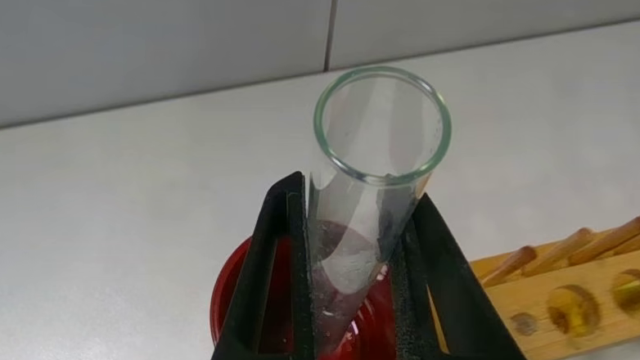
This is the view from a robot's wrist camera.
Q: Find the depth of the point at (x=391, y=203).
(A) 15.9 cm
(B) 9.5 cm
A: B
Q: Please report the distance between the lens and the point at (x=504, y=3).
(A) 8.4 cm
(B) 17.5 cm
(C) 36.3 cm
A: C
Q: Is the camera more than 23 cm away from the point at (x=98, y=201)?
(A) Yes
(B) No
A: A
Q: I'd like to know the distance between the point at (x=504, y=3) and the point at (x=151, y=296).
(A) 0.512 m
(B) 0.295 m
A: B
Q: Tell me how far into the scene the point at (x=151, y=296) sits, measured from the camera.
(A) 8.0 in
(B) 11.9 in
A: B
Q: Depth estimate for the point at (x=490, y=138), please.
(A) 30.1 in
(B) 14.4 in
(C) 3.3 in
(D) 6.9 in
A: B
